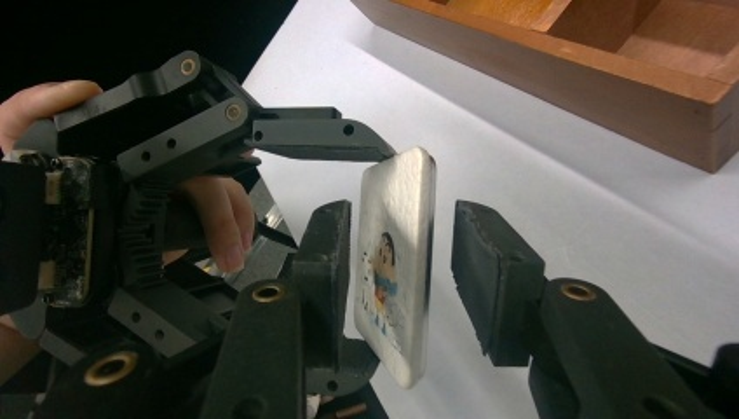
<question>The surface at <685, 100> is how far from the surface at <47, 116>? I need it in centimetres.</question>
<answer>19.7 cm</answer>
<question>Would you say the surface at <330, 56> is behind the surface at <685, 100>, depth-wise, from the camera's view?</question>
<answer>Yes</answer>
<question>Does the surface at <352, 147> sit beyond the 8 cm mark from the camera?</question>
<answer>Yes</answer>
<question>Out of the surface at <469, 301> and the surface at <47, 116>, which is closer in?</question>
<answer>The surface at <469, 301></answer>
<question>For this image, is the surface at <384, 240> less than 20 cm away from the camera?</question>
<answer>Yes</answer>
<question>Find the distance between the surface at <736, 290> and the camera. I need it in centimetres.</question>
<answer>12.3 cm</answer>
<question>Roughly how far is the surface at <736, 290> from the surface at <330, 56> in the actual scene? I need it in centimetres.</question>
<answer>31.9 cm</answer>
